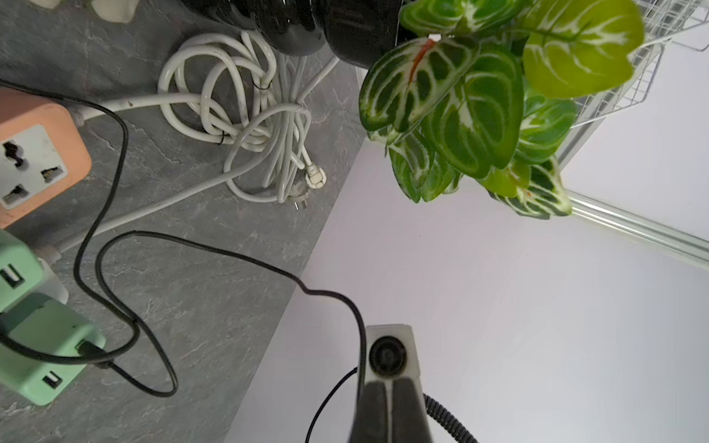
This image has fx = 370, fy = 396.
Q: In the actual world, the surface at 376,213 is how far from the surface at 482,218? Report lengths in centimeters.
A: 23.2 cm
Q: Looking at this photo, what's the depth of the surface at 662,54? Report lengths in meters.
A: 0.361 m
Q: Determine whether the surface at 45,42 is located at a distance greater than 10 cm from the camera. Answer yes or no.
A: yes
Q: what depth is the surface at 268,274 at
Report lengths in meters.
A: 0.606 m
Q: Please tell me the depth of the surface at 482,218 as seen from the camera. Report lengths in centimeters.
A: 78.6 cm
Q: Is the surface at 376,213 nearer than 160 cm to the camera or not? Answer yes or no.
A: yes
